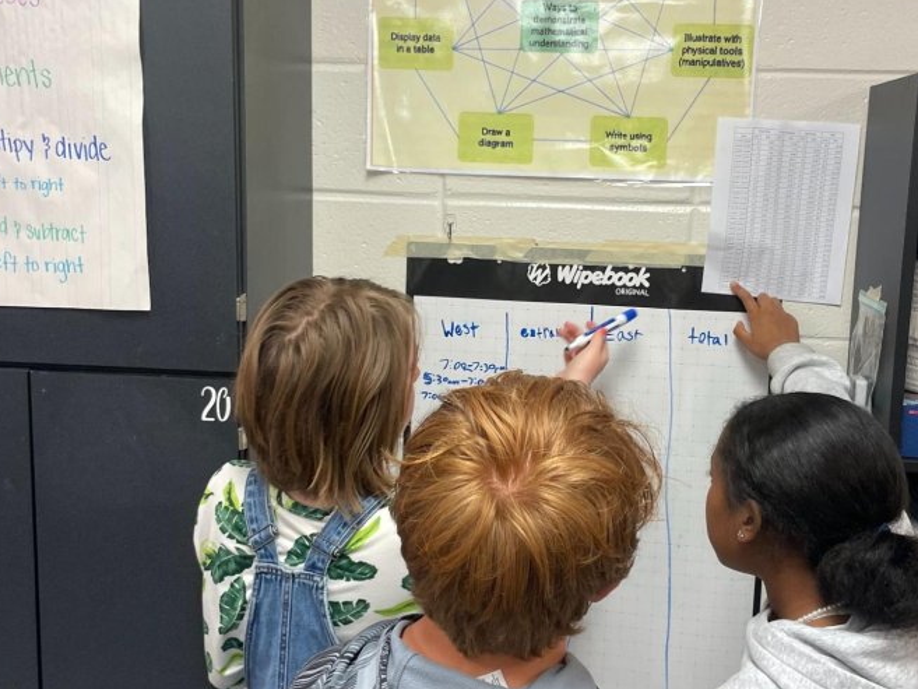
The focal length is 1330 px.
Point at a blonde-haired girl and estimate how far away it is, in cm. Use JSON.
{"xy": [306, 487], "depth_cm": 154.2}
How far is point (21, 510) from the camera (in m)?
1.76
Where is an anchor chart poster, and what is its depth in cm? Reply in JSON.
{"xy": [562, 16], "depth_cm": 192.6}
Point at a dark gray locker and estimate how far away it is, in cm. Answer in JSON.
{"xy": [130, 582], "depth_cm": 176.6}
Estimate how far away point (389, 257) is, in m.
2.01
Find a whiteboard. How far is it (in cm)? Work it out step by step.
Position in the image: (653, 392)
Endpoints: (545, 263), (713, 686)
Size in pixels = √((713 − 545)² + (686 − 263)²) = 455 px
Physical size ≈ 67.1 cm
Distance = focal length × physical size / size in pixels = 1330 × 67.1 / 455 = 196.1 cm
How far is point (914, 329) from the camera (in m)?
1.71
